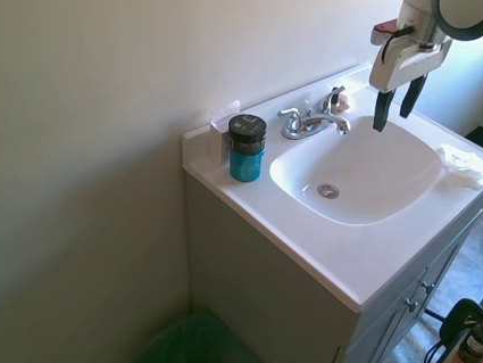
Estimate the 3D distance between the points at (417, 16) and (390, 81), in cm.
10.3
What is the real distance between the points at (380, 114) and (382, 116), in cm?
0.6
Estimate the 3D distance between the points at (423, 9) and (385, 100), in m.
0.155
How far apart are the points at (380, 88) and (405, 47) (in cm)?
7.2
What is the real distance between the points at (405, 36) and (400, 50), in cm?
2.9
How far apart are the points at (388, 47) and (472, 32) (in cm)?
13.7
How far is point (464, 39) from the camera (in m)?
0.597
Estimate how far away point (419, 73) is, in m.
0.782
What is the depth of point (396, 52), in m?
0.686
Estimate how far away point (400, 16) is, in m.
0.715
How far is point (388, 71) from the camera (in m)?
0.700
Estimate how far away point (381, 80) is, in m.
0.713
